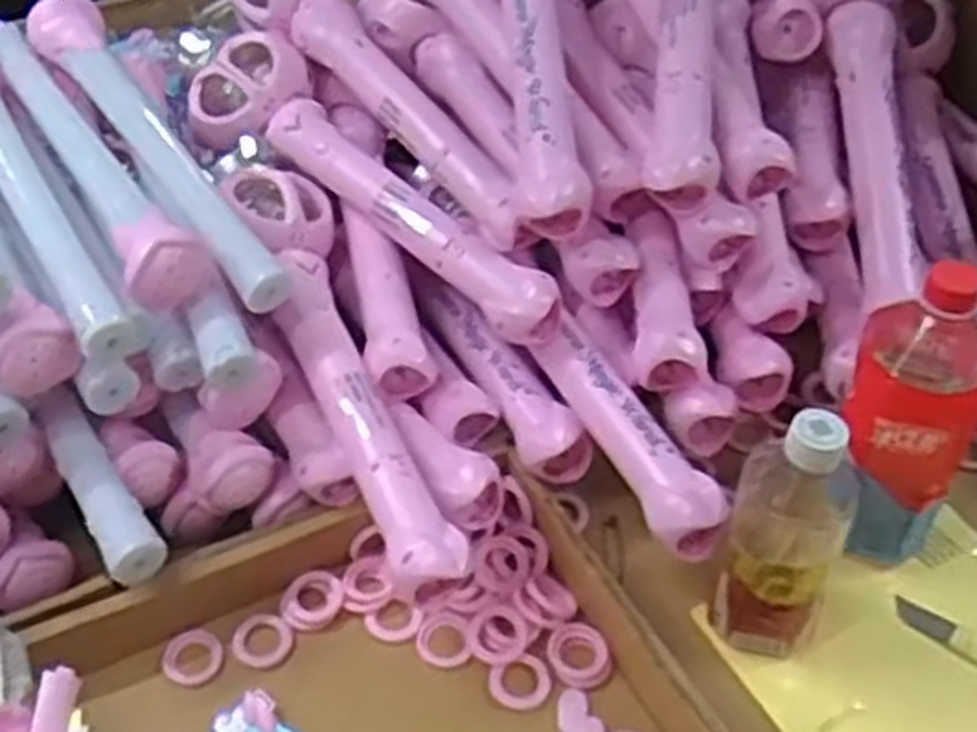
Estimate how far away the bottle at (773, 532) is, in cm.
67.9
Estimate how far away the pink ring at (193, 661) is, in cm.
73.1
